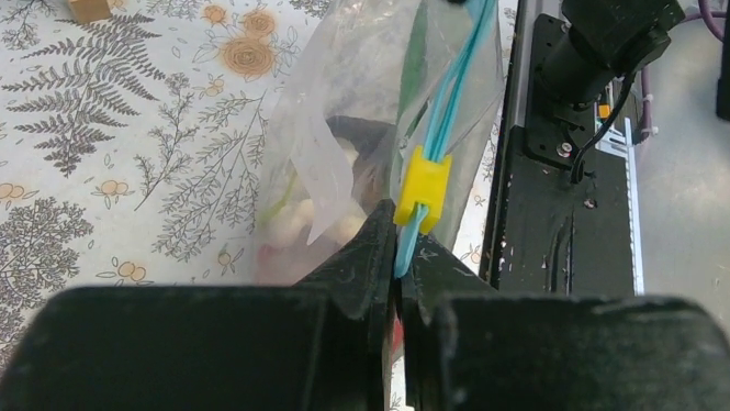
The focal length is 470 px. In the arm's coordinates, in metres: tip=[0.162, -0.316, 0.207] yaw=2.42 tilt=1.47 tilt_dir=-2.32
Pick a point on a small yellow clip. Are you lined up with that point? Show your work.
Small yellow clip: pixel (429, 174)
Going straight down, the gripper lands at: (323, 344)
Error right in the image: about -0.005 m (measured in the arm's xy plane; from this camera angle, the point appears right of the landing spot)
Error up in the image: about -0.018 m (measured in the arm's xy plane; from this camera angle, the point appears above the landing spot)
Image right, in the arm's axes = (cos(yaw), sin(yaw)) = (cos(2.42), sin(2.42)) = (-0.751, 0.661)
Image up, in the arm's axes = (-sin(yaw), cos(yaw)) = (-0.661, -0.751)
Move = error right * image right + error up * image up = -0.005 * (-0.751, 0.661) + (-0.018) * (-0.661, -0.751) = (0.016, 0.010) m
Goal = tip + move = (0.162, -0.316) + (0.016, 0.010) = (0.178, -0.306) m
Distance to move = sqrt(0.016^2 + 0.010^2) = 0.019 m
Lined up (within 0.02 m)? 0.019 < 0.02, so yes
